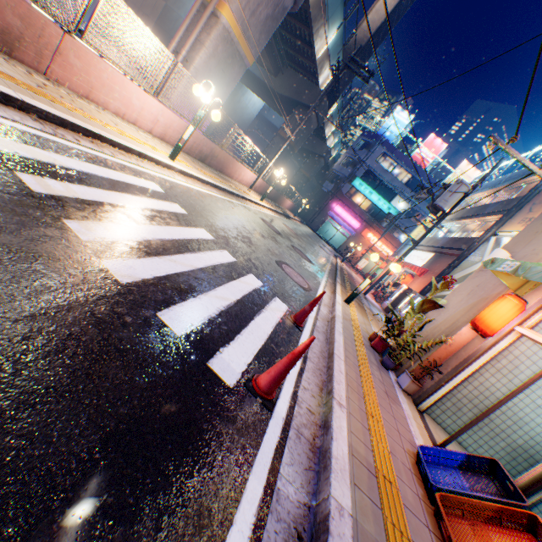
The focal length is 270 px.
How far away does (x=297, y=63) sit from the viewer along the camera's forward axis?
21219mm

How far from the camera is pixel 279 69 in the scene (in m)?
21.8

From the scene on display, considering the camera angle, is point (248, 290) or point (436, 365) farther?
point (436, 365)

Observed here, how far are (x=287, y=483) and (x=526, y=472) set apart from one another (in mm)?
3139

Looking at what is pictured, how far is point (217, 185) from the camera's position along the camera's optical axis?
35.2 feet

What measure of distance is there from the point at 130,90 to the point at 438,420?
11.1 meters

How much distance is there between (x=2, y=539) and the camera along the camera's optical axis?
42.8 inches

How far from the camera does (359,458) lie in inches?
111

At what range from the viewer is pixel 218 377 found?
265 centimetres

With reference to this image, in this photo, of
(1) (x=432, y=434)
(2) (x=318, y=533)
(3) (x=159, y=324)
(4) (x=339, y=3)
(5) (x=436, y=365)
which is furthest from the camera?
(4) (x=339, y=3)

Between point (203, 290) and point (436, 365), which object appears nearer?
point (203, 290)

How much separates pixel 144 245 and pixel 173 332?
1532 mm

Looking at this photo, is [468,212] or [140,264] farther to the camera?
[468,212]

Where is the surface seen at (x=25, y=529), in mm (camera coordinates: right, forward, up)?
(-1037, 1146, -1095)

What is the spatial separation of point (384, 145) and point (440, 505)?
42819mm

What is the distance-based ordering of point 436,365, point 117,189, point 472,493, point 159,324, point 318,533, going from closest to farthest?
point 318,533
point 159,324
point 472,493
point 117,189
point 436,365

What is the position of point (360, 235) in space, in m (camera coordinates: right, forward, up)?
(13.30, 40.34, 5.36)

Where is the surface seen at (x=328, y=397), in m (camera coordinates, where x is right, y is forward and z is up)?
(0.76, 3.59, -1.68)

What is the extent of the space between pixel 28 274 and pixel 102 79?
6.94 meters

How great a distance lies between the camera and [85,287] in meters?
2.38

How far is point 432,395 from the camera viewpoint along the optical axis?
5.53 metres

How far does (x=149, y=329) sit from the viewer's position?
2525 millimetres

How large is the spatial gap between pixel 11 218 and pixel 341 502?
373cm
